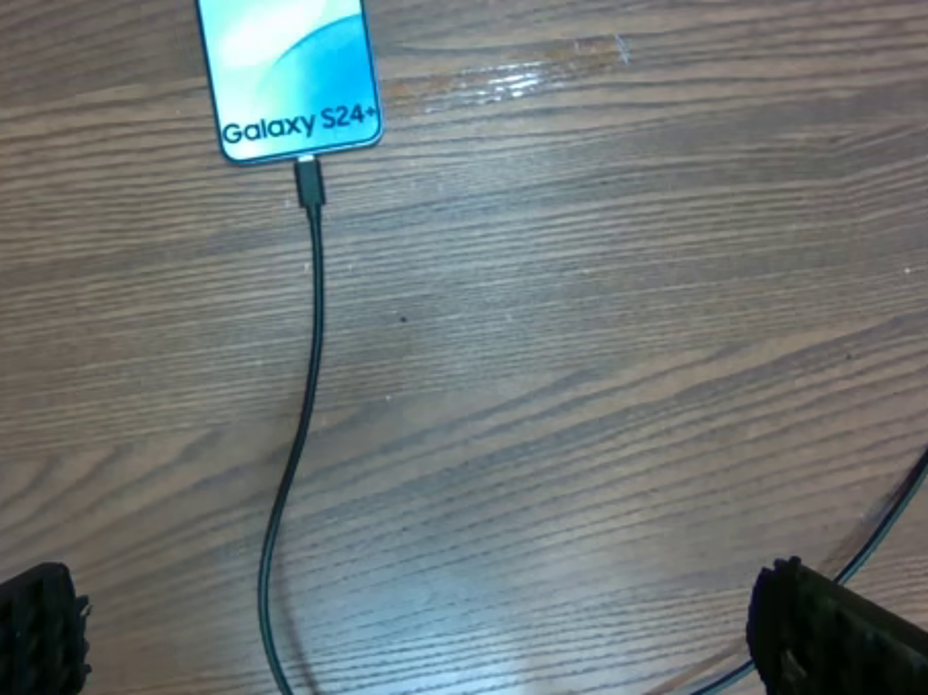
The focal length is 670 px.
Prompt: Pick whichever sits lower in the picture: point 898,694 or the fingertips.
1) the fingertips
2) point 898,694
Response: 2)

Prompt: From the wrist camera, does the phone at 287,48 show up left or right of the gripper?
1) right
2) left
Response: 2)

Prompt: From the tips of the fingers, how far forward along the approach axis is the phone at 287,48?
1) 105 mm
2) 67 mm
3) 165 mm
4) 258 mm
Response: 4)

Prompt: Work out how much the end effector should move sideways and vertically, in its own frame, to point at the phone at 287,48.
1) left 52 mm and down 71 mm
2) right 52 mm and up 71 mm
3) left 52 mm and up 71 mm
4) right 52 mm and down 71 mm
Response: 3)

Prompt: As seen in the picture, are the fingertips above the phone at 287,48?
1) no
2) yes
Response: 1)

